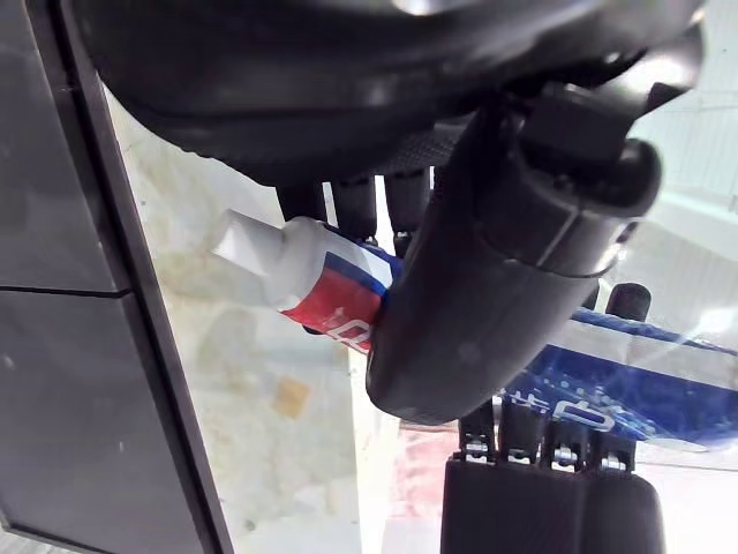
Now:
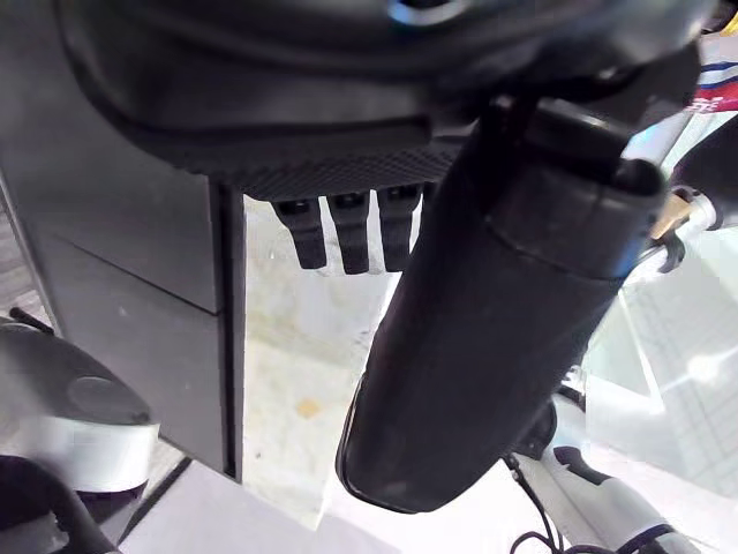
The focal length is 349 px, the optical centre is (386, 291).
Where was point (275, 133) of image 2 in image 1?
on the gripper
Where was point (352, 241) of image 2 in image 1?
moved
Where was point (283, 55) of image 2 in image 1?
on the gripper
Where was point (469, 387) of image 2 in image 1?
on the gripper
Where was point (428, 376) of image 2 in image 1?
on the gripper
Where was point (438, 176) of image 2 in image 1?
on the gripper
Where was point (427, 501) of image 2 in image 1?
on the gripper
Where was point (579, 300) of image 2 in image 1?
on the gripper
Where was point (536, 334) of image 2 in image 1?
on the gripper
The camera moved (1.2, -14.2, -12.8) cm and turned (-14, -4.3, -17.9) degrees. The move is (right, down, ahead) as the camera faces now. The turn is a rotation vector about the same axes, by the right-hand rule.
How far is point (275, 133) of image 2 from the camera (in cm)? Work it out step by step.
Same point in image 1: it moves with the camera, so can't triangulate
Estimated depth ≈ 5.3 cm
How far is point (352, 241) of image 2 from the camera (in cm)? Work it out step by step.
Same point in image 1: it moved, so can't triangulate
Estimated depth ≈ 16.4 cm
